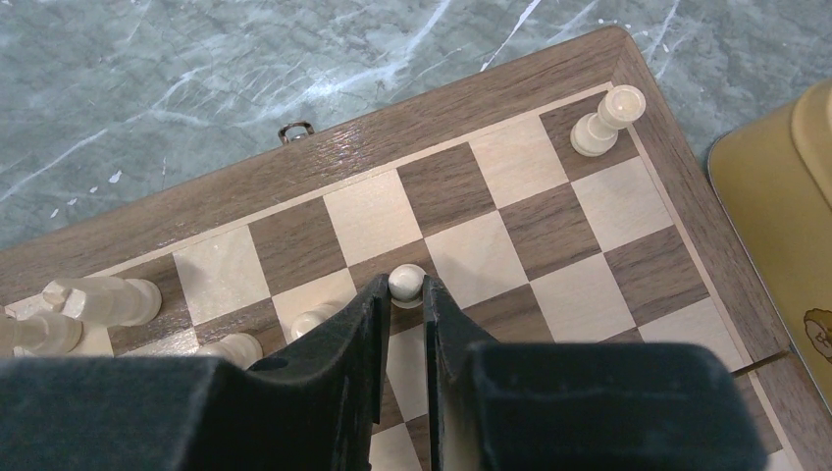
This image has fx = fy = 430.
Measured from the fingertips, the board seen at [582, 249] is 6.8 cm away.
